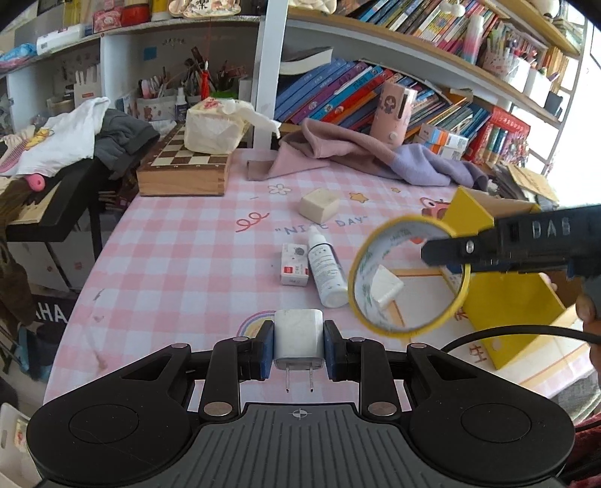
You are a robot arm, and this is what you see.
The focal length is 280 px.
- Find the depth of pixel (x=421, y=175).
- About 562 millimetres.
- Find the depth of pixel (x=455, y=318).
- About 315 millimetres.
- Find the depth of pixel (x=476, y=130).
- About 671 millimetres.
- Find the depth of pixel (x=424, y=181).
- About 573 millimetres.
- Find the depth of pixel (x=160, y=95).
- About 593 millimetres.
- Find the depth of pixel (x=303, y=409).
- About 60 millimetres.
